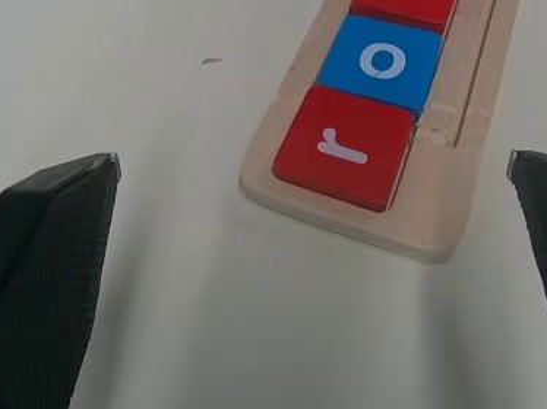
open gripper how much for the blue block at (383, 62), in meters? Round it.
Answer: 0.03 m
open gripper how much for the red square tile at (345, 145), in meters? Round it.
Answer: 0.03 m
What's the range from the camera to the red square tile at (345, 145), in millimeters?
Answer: 156 mm
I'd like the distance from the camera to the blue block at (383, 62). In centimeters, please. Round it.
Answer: 17 cm
